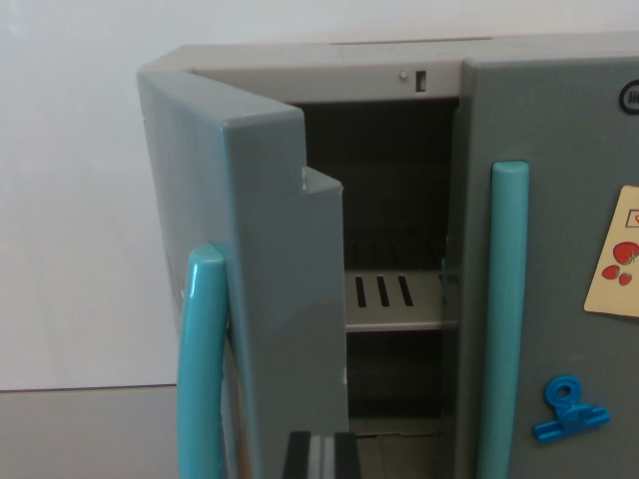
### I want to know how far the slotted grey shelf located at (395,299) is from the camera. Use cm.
Approx. 43.8 cm

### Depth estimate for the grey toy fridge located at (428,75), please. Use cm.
Approx. 33.7 cm

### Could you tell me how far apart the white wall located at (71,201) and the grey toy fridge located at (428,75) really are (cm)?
Approx. 35.9 cm

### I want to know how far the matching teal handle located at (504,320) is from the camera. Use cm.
Approx. 32.3 cm

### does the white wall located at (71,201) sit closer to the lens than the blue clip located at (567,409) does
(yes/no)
No

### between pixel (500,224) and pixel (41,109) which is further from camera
Pixel (41,109)

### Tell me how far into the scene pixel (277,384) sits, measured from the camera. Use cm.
Approx. 25.2 cm

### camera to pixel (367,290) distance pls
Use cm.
Approx. 45.1 cm

